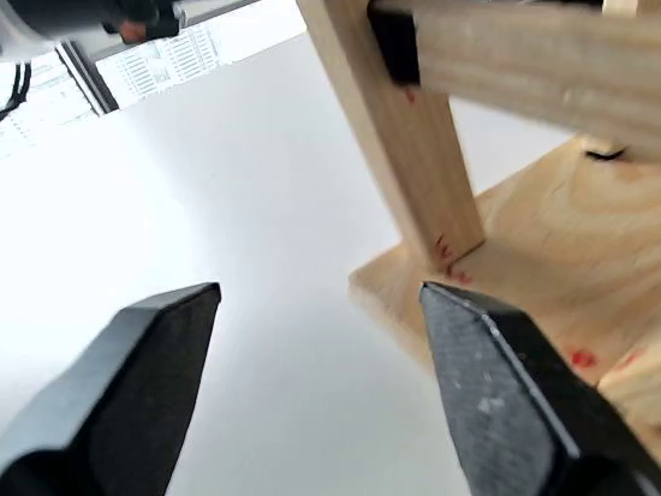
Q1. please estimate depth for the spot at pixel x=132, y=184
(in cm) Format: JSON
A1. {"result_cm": 37.0}

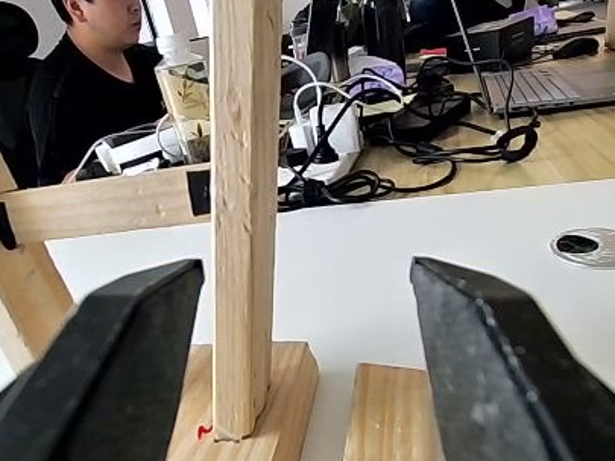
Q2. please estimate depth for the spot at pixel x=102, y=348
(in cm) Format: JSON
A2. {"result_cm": 6.3}

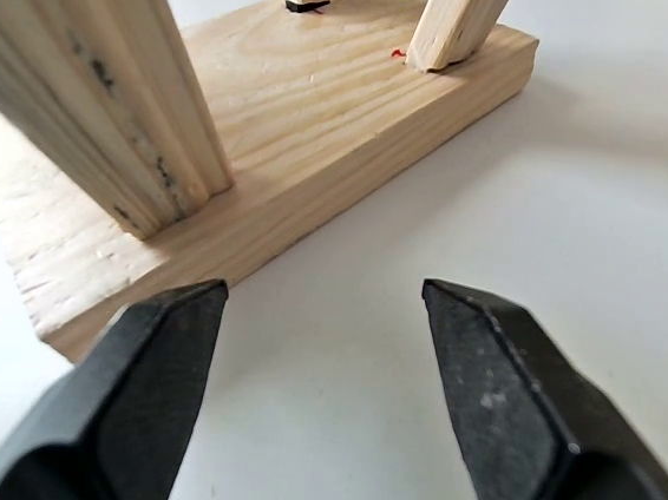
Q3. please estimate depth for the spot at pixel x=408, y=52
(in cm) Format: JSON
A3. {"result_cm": 17.5}

